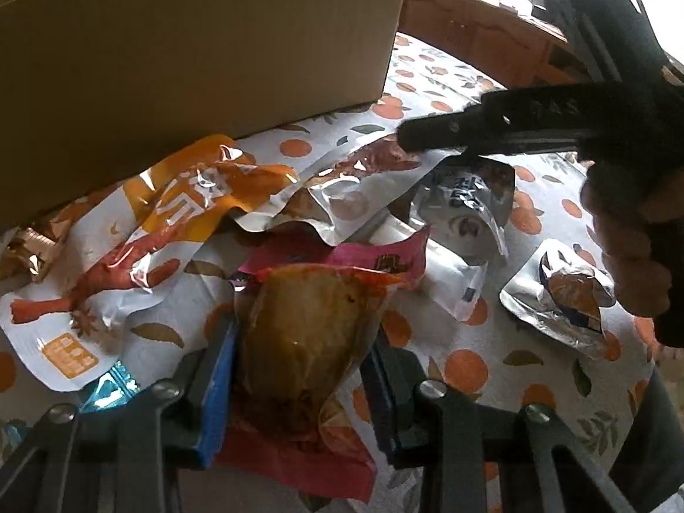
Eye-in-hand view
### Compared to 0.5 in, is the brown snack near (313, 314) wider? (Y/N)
Y

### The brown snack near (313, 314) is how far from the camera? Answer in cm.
around 10.1 cm

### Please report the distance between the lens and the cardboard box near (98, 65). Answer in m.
around 0.140 m

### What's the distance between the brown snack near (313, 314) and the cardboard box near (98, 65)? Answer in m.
around 0.149 m

